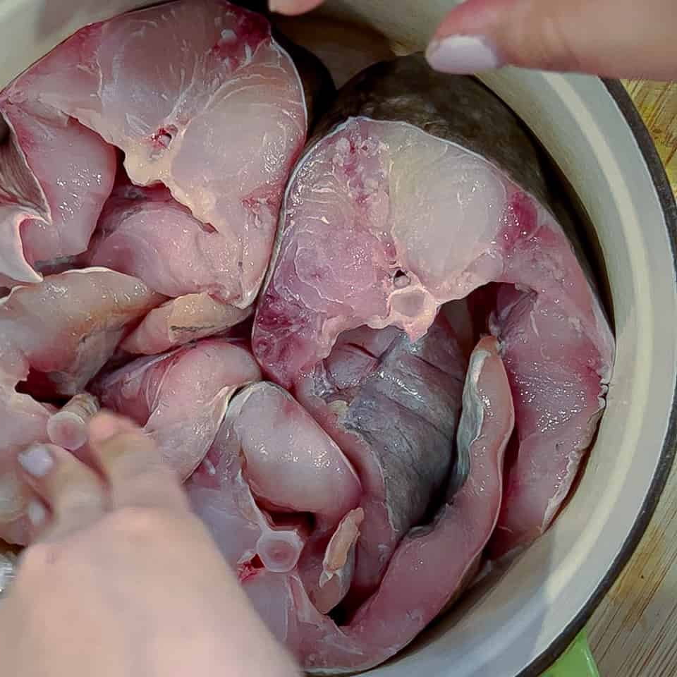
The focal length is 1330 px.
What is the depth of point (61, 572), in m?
0.306
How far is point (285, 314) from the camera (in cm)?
38.8
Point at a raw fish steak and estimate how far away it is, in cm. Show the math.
Position in the image: (432, 245)
Edges: (338, 100), (578, 465)
Size in pixels = √((578 - 338)² + (465 - 100)²) = 437 px
True size ≈ 12.5 cm
Depth = focal length · true size / size in pixels = 1330 · 12.5 / 437 = 38.0 cm
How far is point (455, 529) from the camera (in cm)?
38.2
